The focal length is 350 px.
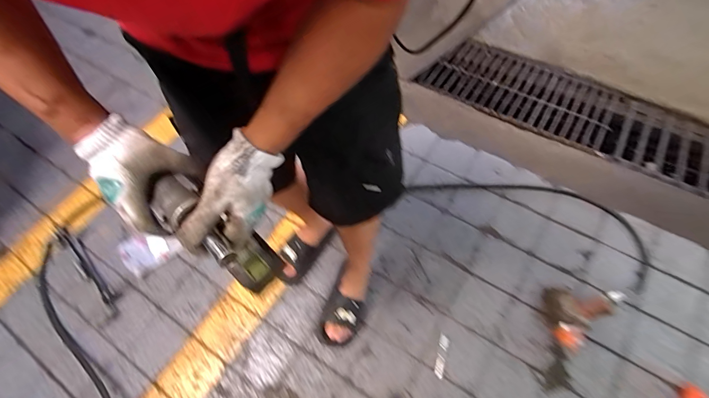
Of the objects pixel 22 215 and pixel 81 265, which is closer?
pixel 81 265

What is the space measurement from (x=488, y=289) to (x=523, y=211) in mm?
308

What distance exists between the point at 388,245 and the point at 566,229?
1.944 ft

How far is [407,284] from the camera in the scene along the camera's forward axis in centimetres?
110.6

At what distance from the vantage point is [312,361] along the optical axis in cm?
101.3

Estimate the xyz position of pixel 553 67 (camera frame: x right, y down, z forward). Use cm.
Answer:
(93.2, -61.7, 162.9)

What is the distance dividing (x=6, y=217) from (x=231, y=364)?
1.079m

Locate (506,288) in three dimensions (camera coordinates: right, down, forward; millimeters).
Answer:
(472, 279, 1081)

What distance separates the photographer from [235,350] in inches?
41.16

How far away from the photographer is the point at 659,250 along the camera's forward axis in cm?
111.0

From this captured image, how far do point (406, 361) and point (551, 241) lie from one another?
611 millimetres

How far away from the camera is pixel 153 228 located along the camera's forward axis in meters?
0.440

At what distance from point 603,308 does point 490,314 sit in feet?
1.039

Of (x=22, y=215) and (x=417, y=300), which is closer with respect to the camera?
(x=417, y=300)

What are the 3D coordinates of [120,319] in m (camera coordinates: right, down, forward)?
(-0.748, 0.387, 1.111)

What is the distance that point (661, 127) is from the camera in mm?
1454

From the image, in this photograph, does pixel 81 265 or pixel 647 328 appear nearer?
pixel 647 328

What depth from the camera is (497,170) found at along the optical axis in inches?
50.87

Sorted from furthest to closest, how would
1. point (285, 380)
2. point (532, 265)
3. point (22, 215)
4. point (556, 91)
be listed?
point (556, 91) > point (22, 215) > point (532, 265) > point (285, 380)

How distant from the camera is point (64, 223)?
4.197 feet

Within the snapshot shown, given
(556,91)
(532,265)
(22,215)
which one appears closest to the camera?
(532,265)

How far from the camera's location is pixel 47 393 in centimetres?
103.2

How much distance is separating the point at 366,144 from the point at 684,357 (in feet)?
3.664
